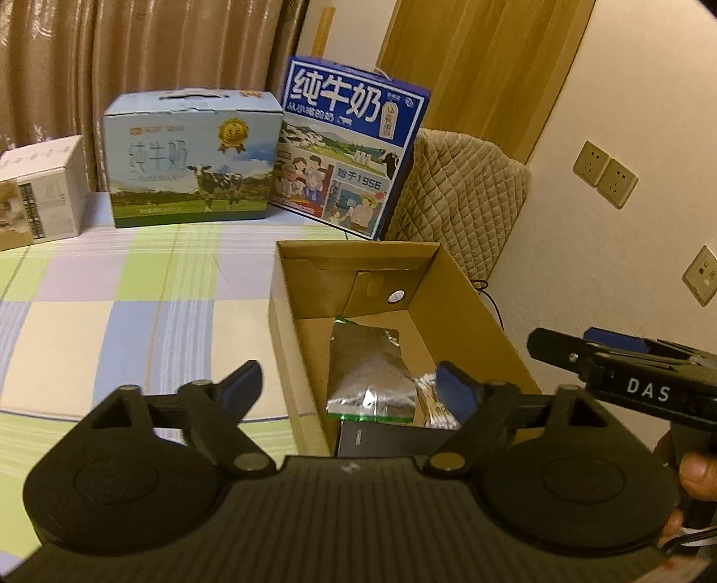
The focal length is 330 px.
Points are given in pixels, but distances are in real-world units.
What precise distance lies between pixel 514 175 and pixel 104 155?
844 millimetres

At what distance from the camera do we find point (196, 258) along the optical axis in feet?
1.496

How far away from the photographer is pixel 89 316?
330 mm

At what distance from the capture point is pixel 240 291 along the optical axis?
437 millimetres

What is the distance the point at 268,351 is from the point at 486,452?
34.8 cm

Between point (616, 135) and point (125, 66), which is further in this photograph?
point (125, 66)

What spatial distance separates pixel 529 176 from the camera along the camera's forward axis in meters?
0.760

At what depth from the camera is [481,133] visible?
2.197 ft

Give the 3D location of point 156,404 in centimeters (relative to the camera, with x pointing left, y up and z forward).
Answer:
(5.6, -3.4, 8.0)

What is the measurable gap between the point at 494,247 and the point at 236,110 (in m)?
0.731

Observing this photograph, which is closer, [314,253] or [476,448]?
[476,448]

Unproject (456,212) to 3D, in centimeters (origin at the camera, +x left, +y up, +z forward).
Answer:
(-24.4, 16.8, 74.1)

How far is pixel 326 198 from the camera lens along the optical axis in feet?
1.851

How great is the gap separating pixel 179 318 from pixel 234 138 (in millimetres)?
264

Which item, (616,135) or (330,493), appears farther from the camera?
(616,135)

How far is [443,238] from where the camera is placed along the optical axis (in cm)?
77.4

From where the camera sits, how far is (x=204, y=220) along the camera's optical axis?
510 millimetres

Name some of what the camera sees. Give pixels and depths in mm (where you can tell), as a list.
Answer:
- small white box (40, 193)
- silver foil pouch (367, 372): 303 mm
- open cardboard box (470, 309): 366 mm
